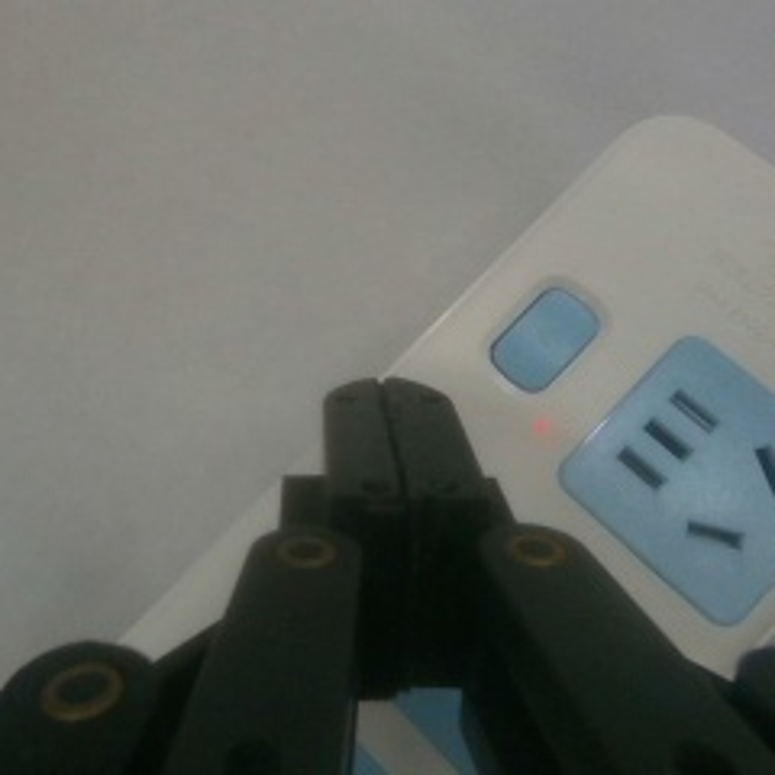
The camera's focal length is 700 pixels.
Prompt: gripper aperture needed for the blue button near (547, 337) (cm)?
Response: About 1.2cm, judging by the image.

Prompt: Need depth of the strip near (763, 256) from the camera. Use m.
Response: It's 0.117m away.

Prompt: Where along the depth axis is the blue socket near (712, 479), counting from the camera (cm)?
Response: About 10.9cm.

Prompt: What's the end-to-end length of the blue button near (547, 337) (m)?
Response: Approximately 0.019m.

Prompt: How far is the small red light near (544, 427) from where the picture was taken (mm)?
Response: Approximately 115mm.

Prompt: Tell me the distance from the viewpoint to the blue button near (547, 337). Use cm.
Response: About 11.8cm.

